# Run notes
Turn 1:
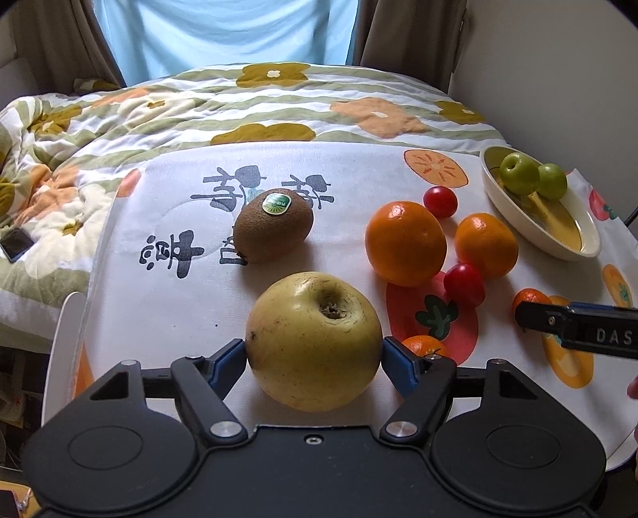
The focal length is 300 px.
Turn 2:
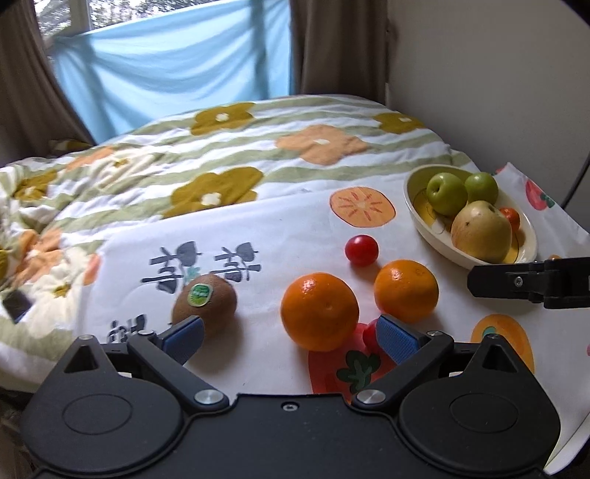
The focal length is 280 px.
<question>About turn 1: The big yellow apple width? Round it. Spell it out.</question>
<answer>Six centimetres.</answer>
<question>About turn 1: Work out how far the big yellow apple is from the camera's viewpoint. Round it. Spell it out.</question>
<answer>Twelve centimetres.</answer>
